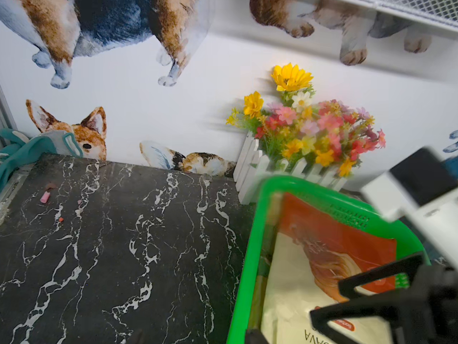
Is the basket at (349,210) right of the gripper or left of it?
Right.

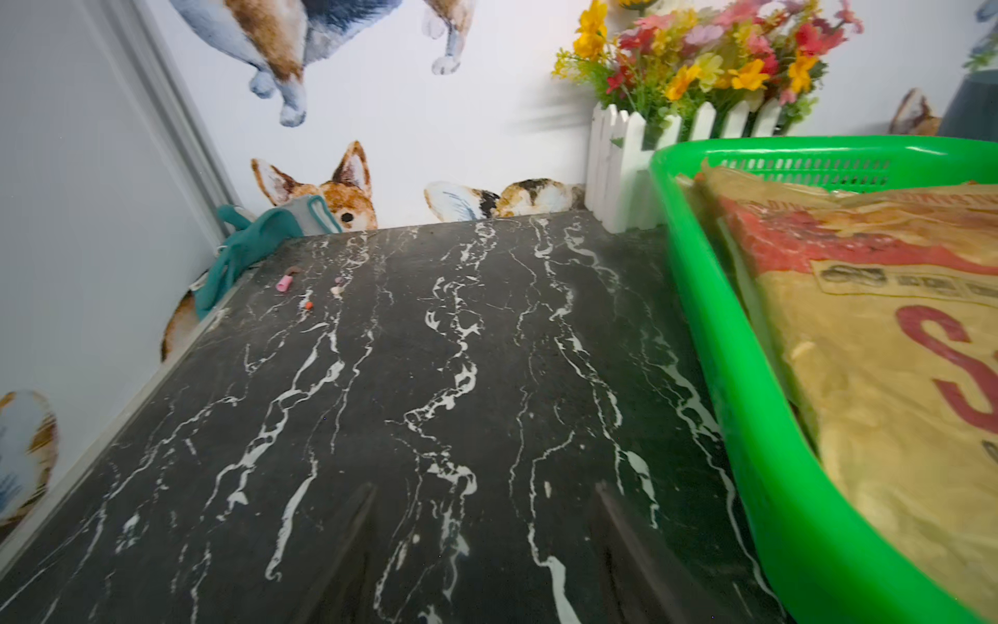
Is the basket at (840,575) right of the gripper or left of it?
Right.

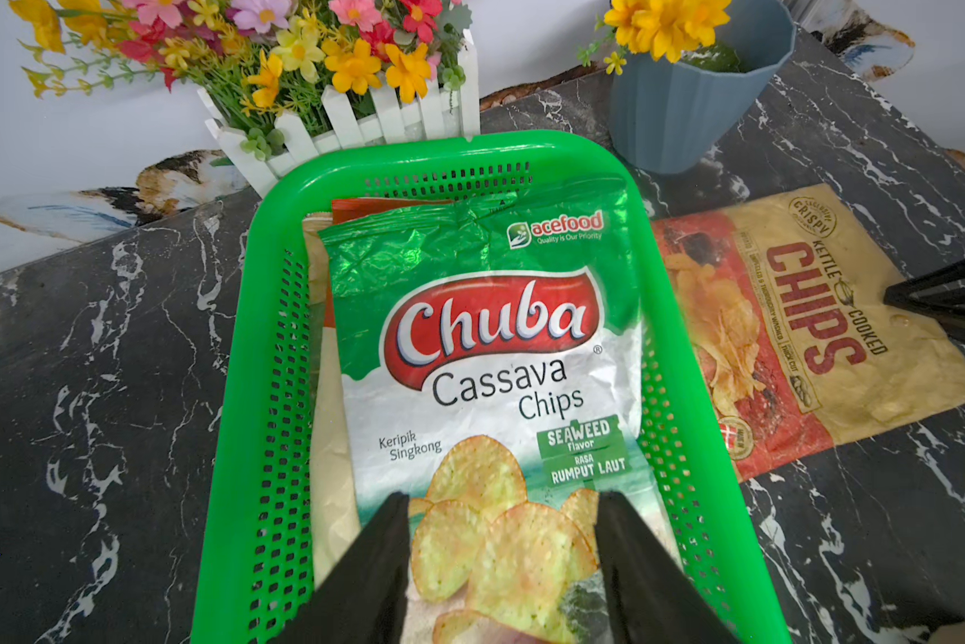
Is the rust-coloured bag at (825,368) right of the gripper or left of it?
Right.

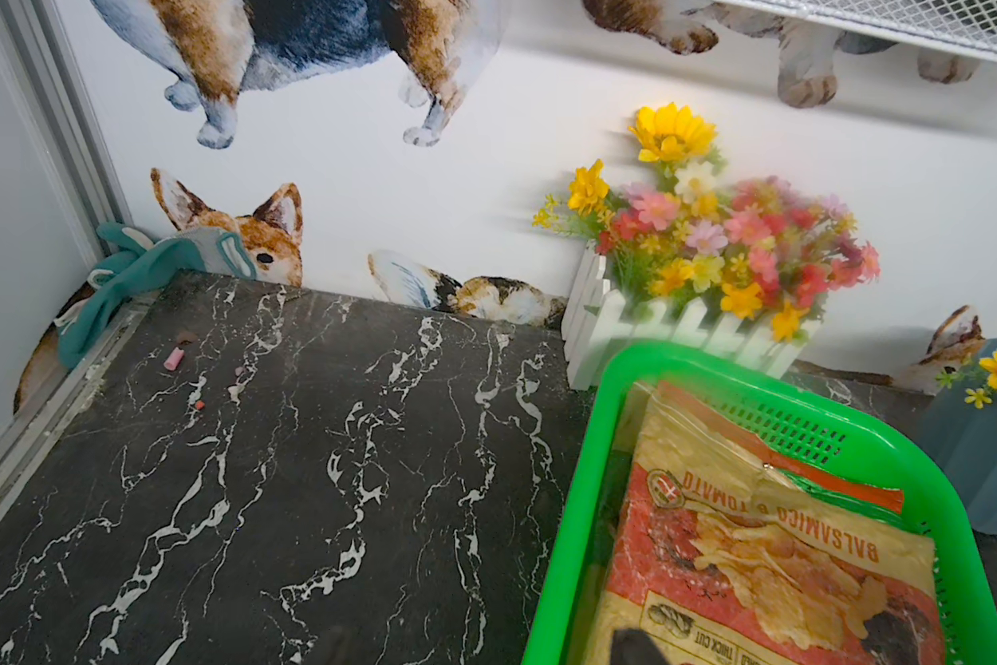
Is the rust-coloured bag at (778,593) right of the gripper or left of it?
Right.

